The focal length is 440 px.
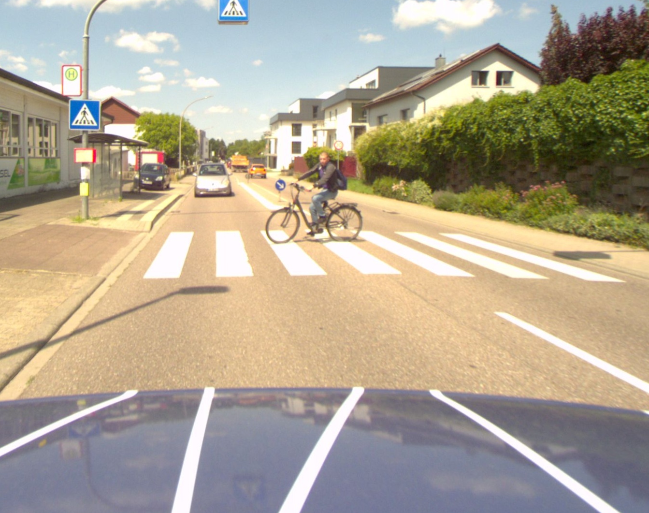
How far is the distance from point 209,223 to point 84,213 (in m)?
3.77

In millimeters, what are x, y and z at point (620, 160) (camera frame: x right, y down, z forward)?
(6133, -2229, 11305)

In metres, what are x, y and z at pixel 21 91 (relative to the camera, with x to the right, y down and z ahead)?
(-11.40, -6.01, 13.69)

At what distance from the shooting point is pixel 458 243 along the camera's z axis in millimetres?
10551

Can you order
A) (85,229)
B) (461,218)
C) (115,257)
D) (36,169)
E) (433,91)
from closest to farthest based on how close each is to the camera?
(115,257) → (85,229) → (461,218) → (36,169) → (433,91)

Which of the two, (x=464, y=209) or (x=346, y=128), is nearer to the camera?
(x=464, y=209)

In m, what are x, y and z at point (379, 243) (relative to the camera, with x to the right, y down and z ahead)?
(0.98, -0.31, 9.75)

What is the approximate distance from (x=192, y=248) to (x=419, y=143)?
40.5 ft

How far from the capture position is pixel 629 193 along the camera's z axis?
454 inches

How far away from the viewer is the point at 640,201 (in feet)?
37.0

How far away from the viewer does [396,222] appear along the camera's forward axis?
13.8 meters

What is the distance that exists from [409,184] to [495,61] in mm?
21354

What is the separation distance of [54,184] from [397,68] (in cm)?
4925

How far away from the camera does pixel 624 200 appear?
1188cm

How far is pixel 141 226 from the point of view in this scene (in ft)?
33.1

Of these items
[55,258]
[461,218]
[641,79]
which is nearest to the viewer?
[55,258]

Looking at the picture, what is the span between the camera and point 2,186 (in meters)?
14.0

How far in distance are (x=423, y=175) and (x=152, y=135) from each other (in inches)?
1461

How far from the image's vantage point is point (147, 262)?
7.16 meters

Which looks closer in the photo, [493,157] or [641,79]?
[641,79]

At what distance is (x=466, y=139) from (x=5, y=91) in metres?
16.7

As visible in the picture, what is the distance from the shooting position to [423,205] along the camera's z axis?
18.2 meters

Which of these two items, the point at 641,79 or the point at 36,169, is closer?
the point at 641,79
